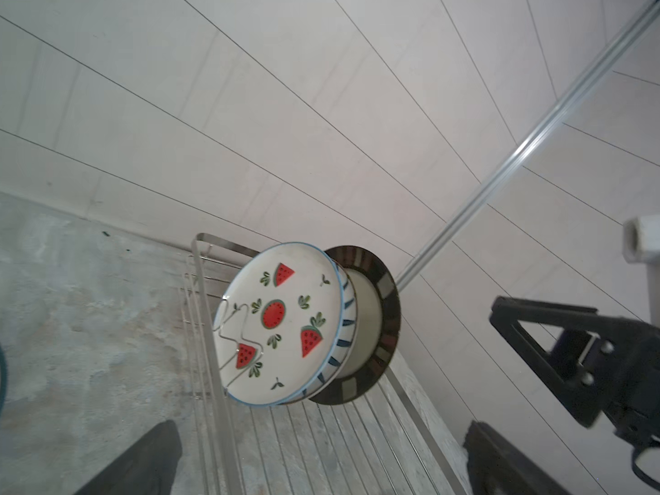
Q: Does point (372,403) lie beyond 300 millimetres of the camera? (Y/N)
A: Y
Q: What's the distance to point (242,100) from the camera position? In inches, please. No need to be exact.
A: Around 19 inches.
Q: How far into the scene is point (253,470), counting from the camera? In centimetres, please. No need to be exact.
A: Roughly 34 centimetres from the viewpoint.
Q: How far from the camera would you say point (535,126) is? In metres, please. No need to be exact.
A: Around 0.83 metres.
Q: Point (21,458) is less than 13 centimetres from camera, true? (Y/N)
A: N
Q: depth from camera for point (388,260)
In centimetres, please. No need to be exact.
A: Approximately 92 centimetres.
